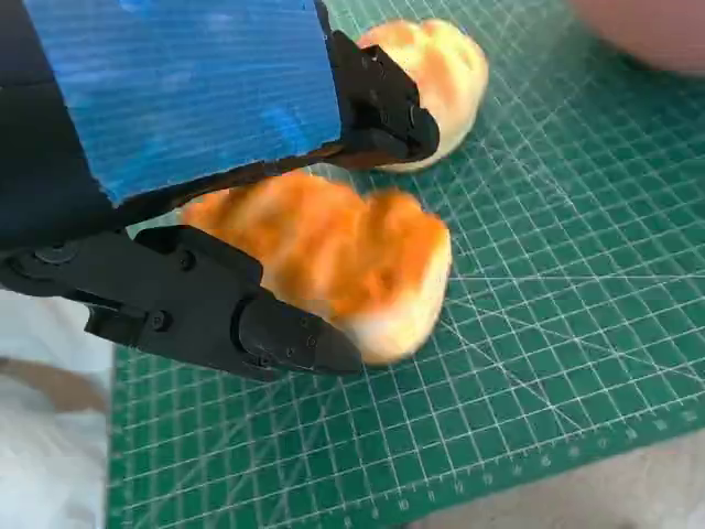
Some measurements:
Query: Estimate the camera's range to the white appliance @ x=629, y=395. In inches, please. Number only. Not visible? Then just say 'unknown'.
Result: unknown
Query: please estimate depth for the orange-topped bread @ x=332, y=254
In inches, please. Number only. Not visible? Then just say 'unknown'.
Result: 5.2
